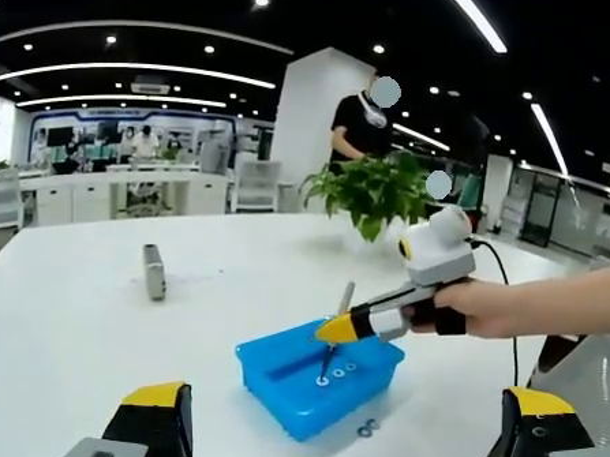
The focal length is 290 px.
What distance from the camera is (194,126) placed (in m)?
5.456

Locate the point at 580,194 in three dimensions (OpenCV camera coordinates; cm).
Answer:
(504.4, -79.0, 350.5)

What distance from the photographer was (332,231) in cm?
112.3

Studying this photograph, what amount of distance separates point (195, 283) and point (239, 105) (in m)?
5.689

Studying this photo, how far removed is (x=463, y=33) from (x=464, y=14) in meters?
0.797

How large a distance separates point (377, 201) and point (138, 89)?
19.502 feet

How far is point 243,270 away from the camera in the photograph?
25.13 inches

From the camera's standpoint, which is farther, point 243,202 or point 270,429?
point 243,202

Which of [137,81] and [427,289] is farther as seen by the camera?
[137,81]

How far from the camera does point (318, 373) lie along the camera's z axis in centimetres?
33.2

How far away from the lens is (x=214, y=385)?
0.290 metres

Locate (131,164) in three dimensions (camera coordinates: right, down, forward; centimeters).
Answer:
(-291.6, -109.5, 410.0)

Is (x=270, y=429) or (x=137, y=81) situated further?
(x=137, y=81)

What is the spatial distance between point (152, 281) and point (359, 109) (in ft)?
4.998

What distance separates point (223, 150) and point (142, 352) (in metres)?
3.361

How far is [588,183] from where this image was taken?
333.9 cm

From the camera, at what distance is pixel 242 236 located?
90.0cm

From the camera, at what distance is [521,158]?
14.910 feet

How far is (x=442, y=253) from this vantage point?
0.839 feet

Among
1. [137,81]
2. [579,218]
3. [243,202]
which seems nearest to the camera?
[243,202]

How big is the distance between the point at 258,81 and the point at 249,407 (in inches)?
215.57

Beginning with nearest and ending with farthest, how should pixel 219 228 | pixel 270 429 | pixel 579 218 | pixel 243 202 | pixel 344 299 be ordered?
pixel 270 429 < pixel 344 299 < pixel 219 228 < pixel 243 202 < pixel 579 218

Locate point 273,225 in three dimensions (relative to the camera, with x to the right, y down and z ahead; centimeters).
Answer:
(-11.9, -1.1, 109.3)
